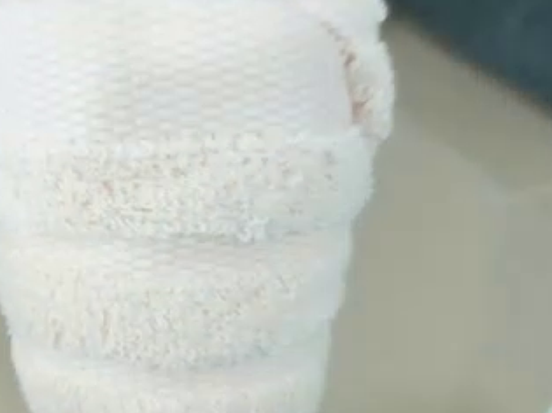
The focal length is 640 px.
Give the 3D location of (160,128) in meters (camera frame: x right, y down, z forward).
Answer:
(-0.014, -0.009, 0.075)

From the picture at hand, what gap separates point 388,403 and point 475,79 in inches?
7.93

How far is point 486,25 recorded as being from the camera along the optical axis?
29.5 centimetres

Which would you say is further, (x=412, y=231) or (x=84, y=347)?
(x=412, y=231)

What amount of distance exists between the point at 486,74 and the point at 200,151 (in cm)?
31.5

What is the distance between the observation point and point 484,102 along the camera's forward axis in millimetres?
356

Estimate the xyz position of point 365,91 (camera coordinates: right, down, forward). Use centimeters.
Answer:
(1.3, -1.6, 8.9)

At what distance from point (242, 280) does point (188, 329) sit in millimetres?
10

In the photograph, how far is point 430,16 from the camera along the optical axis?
305 mm

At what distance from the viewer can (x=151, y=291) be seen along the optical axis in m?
0.082

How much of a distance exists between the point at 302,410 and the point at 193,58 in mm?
60

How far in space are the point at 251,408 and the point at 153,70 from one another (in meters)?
0.053

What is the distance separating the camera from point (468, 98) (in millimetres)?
356

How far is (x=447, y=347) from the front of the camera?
1.233 ft

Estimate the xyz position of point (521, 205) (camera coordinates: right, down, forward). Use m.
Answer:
(0.147, -0.001, 0.363)

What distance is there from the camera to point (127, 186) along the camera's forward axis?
3.01 inches

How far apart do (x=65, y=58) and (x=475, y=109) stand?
321 millimetres

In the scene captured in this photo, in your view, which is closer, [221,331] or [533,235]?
[221,331]

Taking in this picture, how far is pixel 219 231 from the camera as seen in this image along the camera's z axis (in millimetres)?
82

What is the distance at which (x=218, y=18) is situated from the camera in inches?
2.87

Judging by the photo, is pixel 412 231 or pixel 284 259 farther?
pixel 412 231
